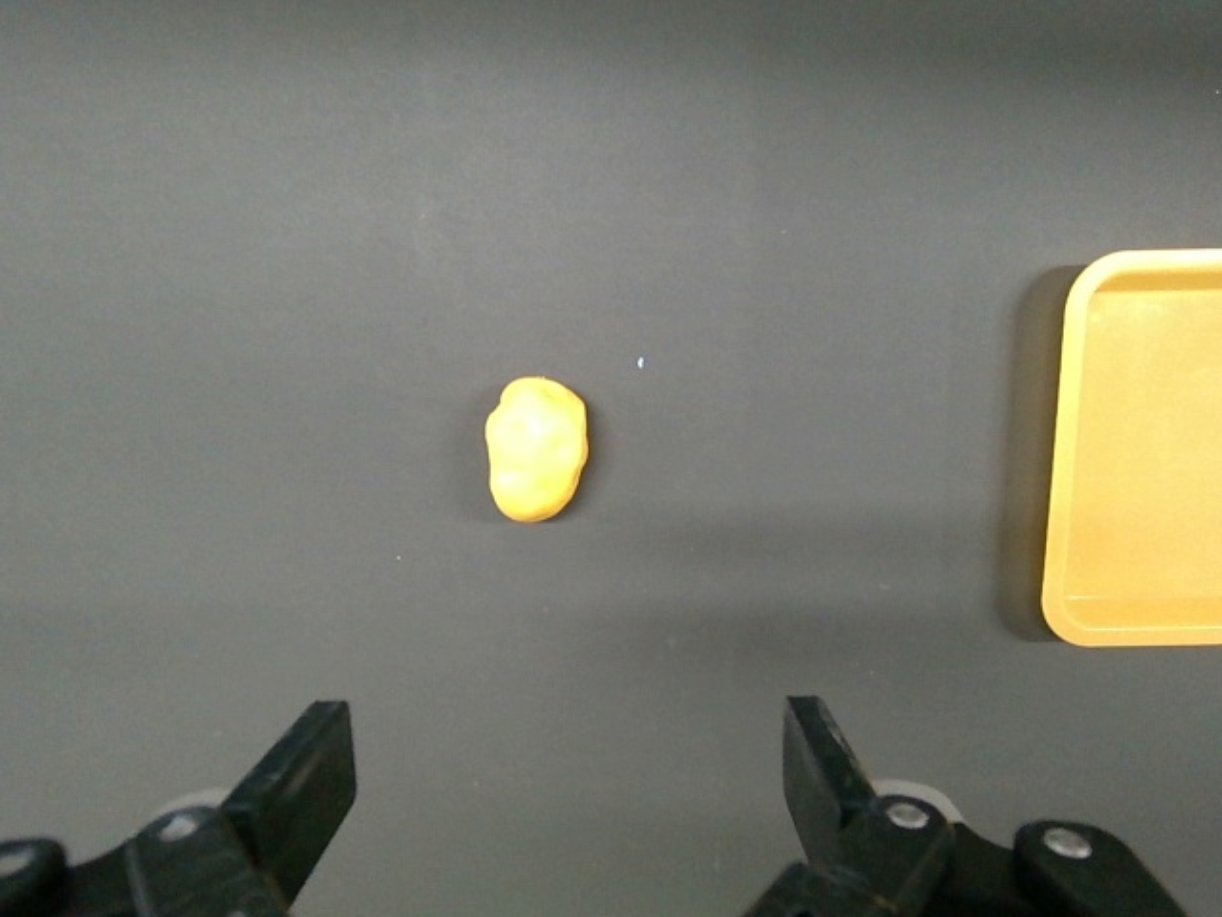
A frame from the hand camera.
**Question:** Estimate the actual length of the lumpy yellow potato.
a) 9.2 centimeters
b) 6.0 centimeters
**Answer:** a

**Question:** Does the lumpy yellow potato fit in 4 centimeters of space side to side?
a) Yes
b) No
**Answer:** b

**Question:** What's the camera depth reading for the lumpy yellow potato?
a) 46.3 centimeters
b) 79.6 centimeters
**Answer:** a

